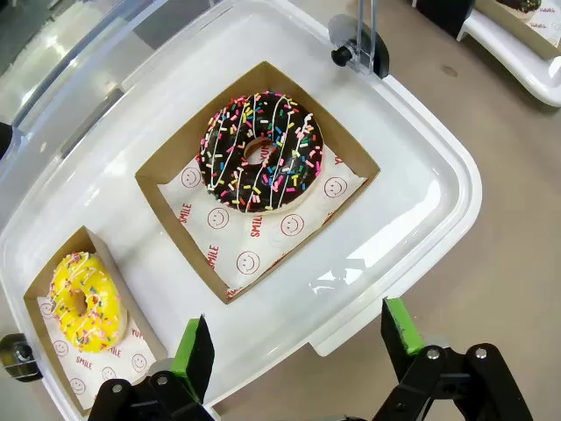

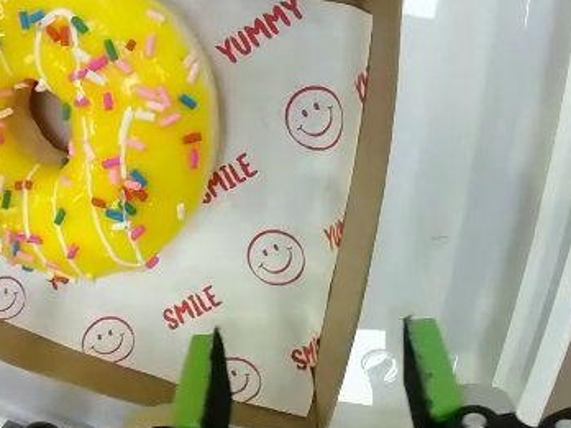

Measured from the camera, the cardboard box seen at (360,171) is 0.158 m away.
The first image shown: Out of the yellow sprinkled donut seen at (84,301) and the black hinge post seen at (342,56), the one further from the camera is the yellow sprinkled donut.
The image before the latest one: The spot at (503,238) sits 0.216 m from the camera.
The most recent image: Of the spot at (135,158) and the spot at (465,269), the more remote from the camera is the spot at (465,269).
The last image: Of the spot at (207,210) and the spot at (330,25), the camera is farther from the spot at (207,210).
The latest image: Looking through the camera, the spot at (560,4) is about 0.132 m away.
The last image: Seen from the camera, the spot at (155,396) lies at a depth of 0.182 m.
